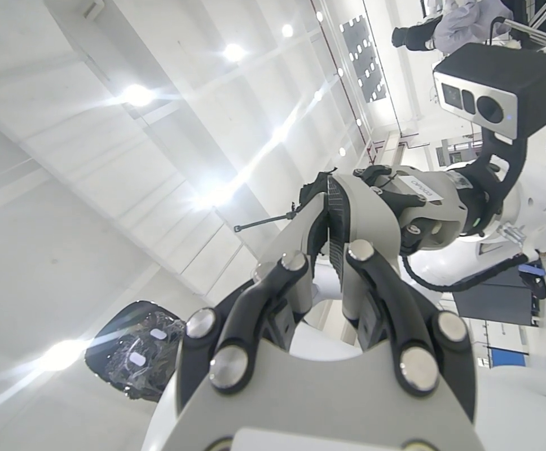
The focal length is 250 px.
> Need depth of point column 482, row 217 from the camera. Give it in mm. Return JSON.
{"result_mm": 181}
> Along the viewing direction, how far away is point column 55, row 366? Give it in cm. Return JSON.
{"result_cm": 467.4}
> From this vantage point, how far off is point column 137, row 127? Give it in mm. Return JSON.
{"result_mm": 5058}
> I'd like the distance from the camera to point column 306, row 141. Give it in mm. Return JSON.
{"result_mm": 6525}
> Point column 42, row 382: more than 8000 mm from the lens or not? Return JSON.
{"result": false}
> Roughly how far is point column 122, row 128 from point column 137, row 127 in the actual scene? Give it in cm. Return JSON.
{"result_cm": 21.8}
